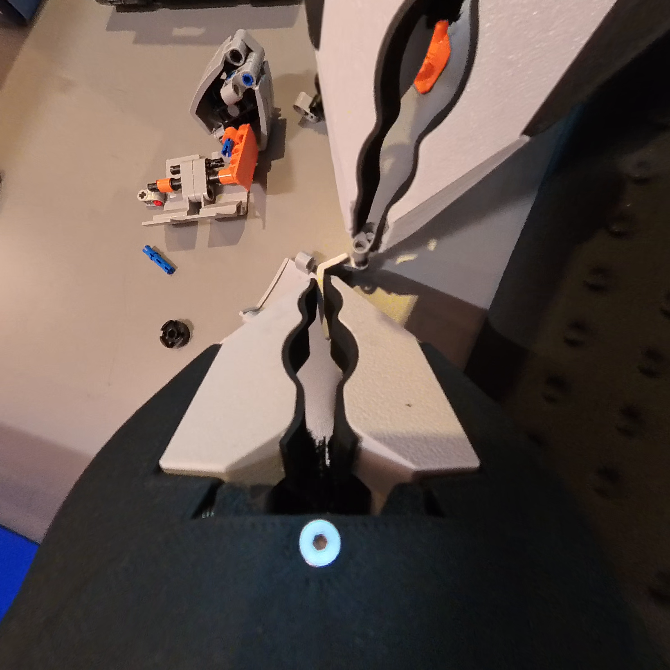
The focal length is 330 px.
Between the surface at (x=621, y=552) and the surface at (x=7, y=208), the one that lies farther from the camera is the surface at (x=7, y=208).
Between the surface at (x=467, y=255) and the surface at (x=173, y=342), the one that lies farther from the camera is the surface at (x=173, y=342).
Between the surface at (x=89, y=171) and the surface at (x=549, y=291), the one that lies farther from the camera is the surface at (x=89, y=171).
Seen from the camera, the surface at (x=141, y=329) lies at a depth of 18.8 centimeters.
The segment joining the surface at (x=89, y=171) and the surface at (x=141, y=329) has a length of 12.3 centimeters.
